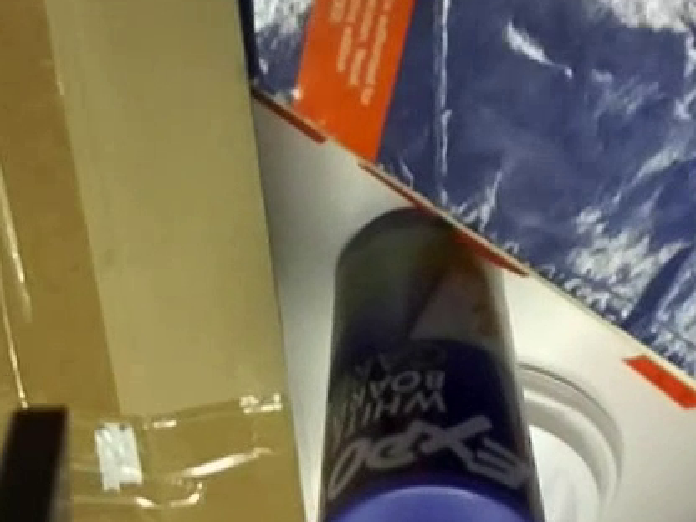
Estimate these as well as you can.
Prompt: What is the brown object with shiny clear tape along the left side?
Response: A cardboard box

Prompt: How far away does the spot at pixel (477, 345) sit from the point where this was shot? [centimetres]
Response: 31.2

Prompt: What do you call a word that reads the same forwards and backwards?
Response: A word that reads the same in both directions is called a palindrome.

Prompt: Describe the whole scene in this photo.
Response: A dark blue Expo whiteboard care bottle stands among other items, seen from above. On the left is a brown cardboard box with clear tape on it, and at the upper right is a shiny blue package with an orange label. A white surface and a round white object are partly visible around the bottle.

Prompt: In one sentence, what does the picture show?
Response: The picture shows a close view of an Expo bottle between a taped cardboard box and a shiny blue package with an orange label.

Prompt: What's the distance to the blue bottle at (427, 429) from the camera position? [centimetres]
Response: 27.3

